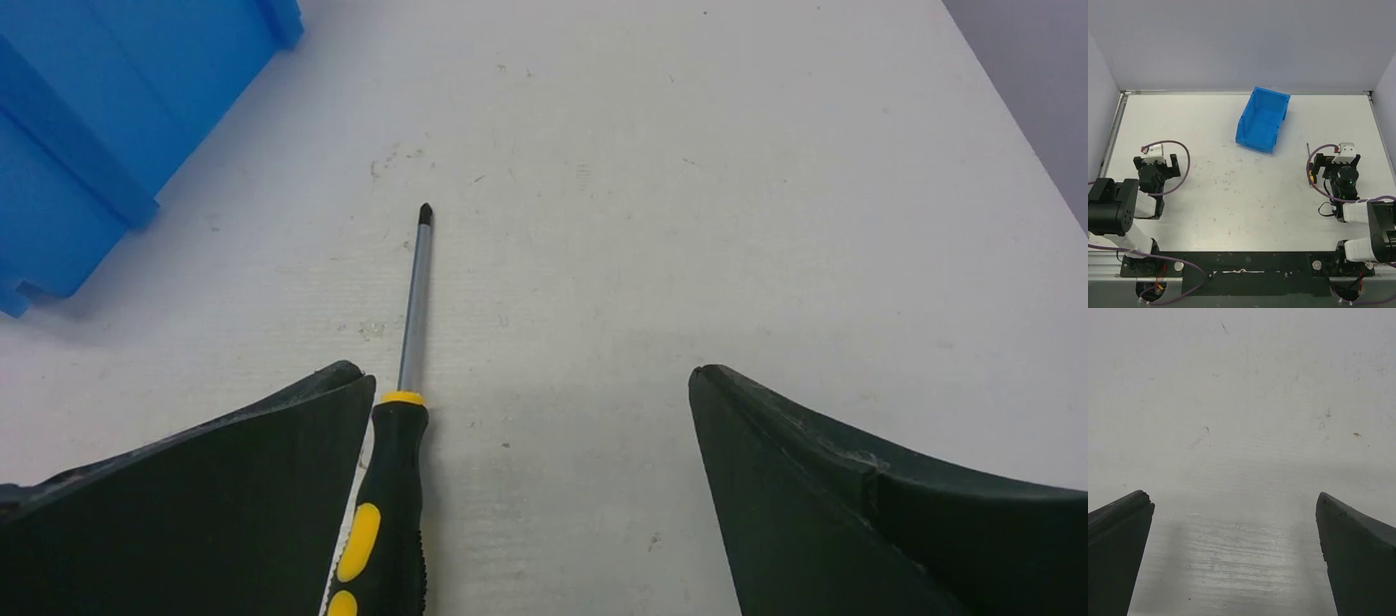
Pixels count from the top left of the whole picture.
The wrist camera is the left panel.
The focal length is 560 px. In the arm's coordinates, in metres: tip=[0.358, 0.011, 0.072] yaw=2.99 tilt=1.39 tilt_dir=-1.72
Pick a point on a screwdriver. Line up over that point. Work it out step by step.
Screwdriver: at (388, 482)
Where the gripper would land: (532, 448)
Error right in the image ~ -0.047 m
Error up in the image ~ -0.017 m
Image right, in the arm's axes = (cos(yaw), sin(yaw)) = (cos(2.99), sin(2.99)) = (-0.989, 0.151)
Image up, in the arm's axes = (-sin(yaw), cos(yaw)) = (-0.151, -0.989)
Move = error right * image right + error up * image up = -0.047 * (-0.989, 0.151) + (-0.017) * (-0.151, -0.989) = (0.049, 0.010) m
New position = tip + move = (0.358, 0.011) + (0.049, 0.010) = (0.407, 0.021) m
Distance to move = sqrt(0.049**2 + 0.010**2) = 0.050 m
Lined up before the move (within 0.02 m)? 0.050 >= 0.02, so no
